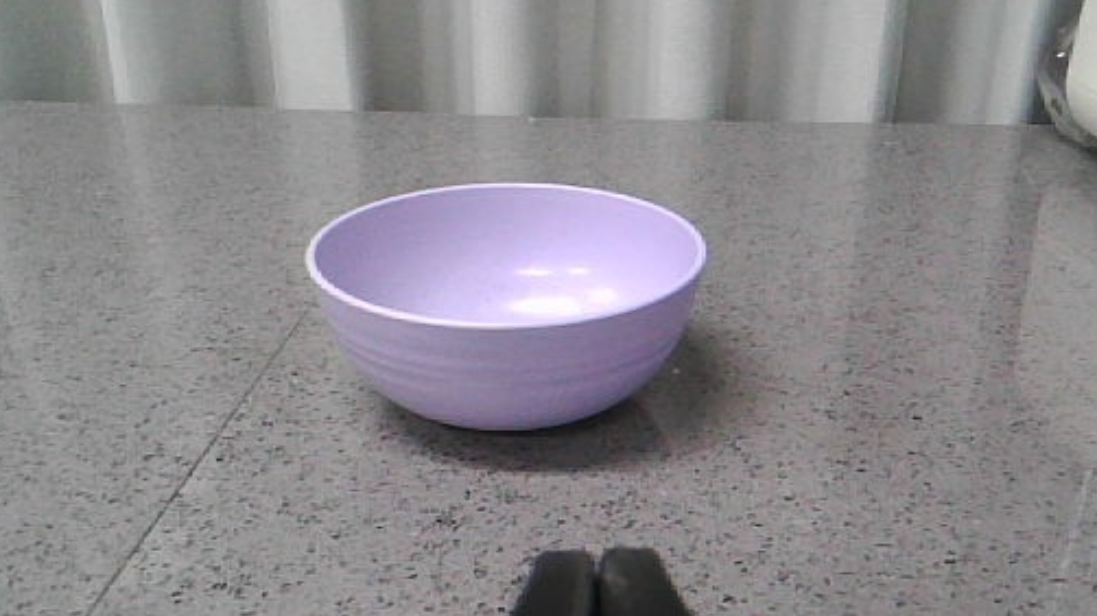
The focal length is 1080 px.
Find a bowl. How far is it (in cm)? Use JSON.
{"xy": [508, 300], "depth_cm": 42.6}
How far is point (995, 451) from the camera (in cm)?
36.5
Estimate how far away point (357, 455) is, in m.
0.357
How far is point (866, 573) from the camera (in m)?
0.304
